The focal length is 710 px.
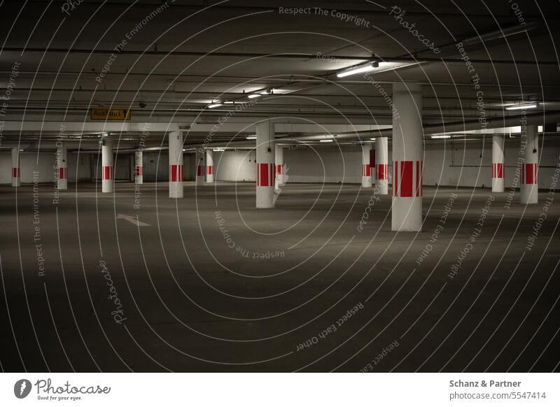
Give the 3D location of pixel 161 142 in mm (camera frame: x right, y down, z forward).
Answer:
(-10530, -5436, 62656)

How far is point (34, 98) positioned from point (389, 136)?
25736 mm

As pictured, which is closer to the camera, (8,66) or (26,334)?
(26,334)

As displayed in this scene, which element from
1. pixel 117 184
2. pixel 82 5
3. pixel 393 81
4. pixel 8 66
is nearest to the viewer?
pixel 82 5

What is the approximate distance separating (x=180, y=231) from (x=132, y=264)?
7152 millimetres

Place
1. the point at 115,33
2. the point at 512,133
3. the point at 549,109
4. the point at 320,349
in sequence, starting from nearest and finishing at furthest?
the point at 320,349, the point at 115,33, the point at 549,109, the point at 512,133

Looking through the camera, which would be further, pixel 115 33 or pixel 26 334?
pixel 115 33

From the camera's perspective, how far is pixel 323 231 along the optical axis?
21.0 meters

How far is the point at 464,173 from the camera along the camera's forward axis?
61594 millimetres

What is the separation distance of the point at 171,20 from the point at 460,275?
22.1 feet

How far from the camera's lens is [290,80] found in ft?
65.9

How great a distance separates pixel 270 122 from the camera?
3192 cm

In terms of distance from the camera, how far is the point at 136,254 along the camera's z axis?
51.9 ft

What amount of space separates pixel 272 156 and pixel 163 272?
753 inches

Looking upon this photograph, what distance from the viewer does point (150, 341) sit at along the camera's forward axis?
7973mm

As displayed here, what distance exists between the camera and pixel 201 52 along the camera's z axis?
15297mm

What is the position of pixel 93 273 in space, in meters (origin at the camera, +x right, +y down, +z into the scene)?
(-3.45, 1.29, 13.05)

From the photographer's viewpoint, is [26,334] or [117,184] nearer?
[26,334]

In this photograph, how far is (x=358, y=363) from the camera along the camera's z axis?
7102mm

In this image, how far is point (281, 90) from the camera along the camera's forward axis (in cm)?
2228

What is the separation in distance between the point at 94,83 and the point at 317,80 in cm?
668

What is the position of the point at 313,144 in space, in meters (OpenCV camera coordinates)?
(2.87, -5.10, 60.91)

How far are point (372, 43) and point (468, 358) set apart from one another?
8.52 m
